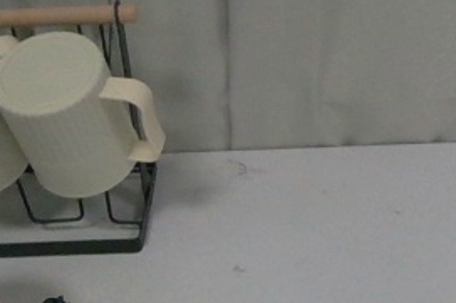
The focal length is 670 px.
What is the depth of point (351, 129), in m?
0.639
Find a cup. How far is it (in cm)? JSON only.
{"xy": [61, 101], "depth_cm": 41.8}
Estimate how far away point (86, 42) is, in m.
0.446
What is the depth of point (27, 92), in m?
0.422
